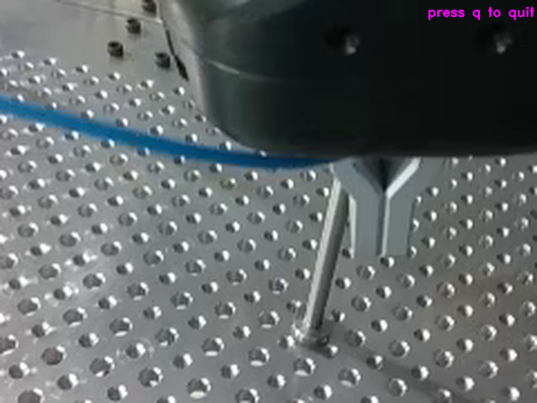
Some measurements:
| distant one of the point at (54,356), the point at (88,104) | point at (88,104) |
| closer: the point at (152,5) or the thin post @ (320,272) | thin post @ (320,272) |
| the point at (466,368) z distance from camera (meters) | 0.297 |
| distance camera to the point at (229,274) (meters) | 0.327 |
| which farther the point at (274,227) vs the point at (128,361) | point at (274,227) |
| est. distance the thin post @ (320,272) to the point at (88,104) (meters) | 0.200 |
